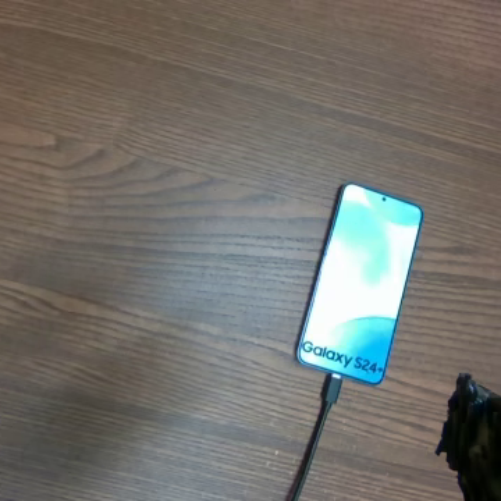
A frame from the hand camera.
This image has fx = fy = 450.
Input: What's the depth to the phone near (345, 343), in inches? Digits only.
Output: 14.4
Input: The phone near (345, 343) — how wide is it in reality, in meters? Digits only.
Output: 0.074
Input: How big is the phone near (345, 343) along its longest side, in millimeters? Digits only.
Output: 155
